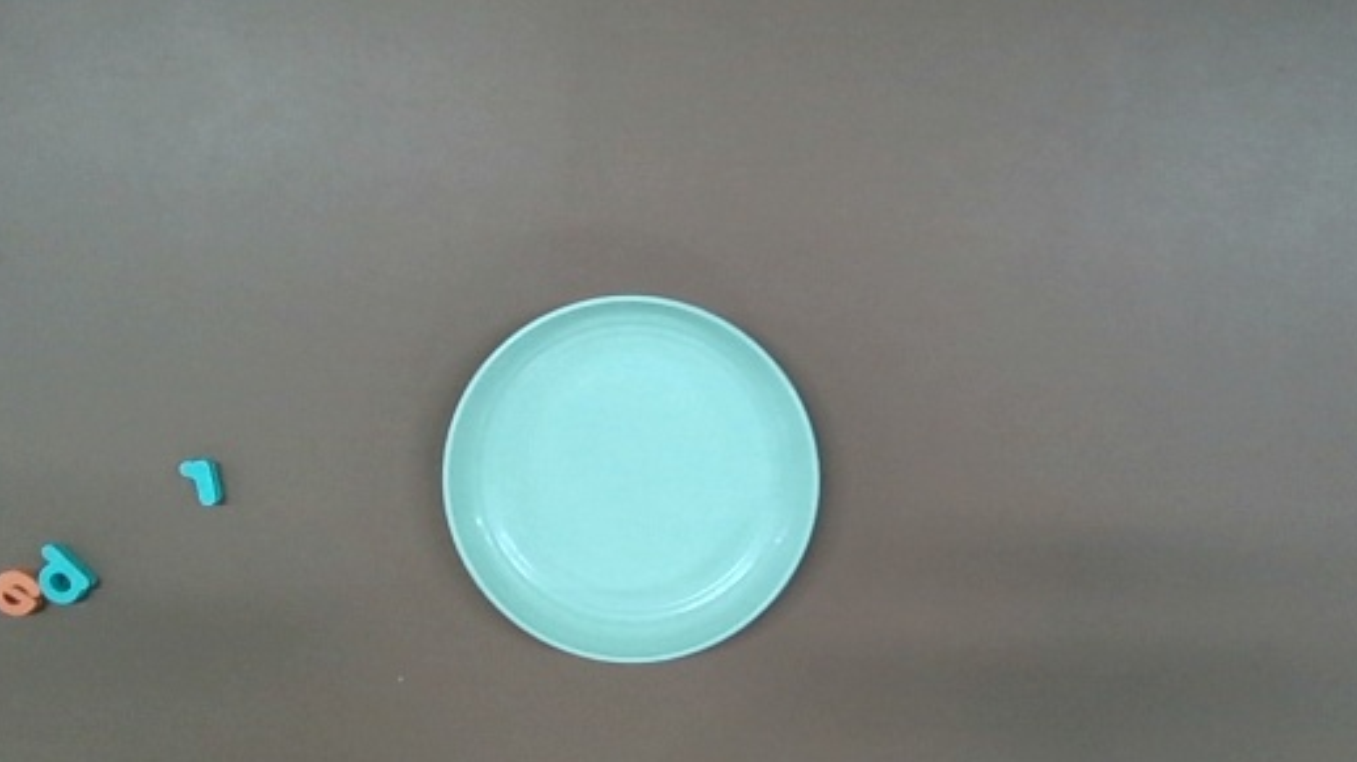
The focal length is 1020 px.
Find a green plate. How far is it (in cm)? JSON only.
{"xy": [632, 477], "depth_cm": 55.6}
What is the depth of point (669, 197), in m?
0.539
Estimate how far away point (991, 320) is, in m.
0.552
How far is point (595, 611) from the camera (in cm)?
56.2
